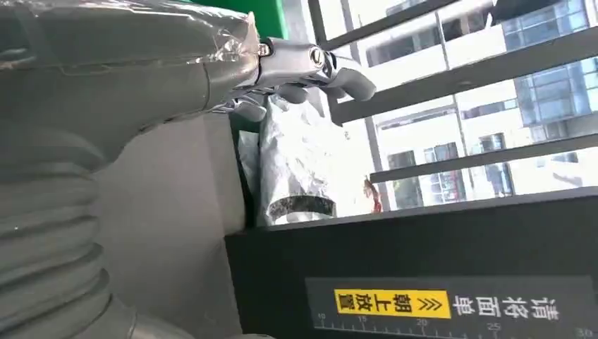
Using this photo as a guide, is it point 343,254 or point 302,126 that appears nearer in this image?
point 343,254

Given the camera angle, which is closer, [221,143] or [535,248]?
[535,248]

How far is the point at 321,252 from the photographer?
25.6 centimetres

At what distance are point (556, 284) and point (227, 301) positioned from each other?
26.1cm

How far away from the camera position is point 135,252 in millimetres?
220

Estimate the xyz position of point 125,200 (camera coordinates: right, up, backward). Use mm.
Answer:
(-133, -19, -222)

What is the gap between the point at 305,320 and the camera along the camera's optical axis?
0.266 meters

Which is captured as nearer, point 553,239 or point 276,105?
point 553,239

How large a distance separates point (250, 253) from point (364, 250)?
0.115 meters

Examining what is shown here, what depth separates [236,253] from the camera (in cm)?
30.3

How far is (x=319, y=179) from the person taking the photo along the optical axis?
387 mm

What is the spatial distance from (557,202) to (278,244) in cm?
20.6

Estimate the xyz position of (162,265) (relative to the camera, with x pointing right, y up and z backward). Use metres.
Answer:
(-0.113, -0.071, -0.238)

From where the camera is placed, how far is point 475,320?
201 mm

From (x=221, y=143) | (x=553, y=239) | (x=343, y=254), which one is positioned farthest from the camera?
(x=221, y=143)

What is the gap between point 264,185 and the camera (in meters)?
0.357

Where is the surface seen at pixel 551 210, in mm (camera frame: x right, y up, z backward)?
(147, -21, -179)

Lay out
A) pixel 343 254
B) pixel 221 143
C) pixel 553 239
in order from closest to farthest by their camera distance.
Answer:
pixel 553 239, pixel 343 254, pixel 221 143

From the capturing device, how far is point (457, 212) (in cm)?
20.5

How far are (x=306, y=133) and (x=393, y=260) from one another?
9.35 inches

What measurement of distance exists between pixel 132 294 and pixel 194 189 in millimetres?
104

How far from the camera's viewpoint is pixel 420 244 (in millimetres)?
217

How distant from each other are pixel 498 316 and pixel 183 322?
0.231 metres
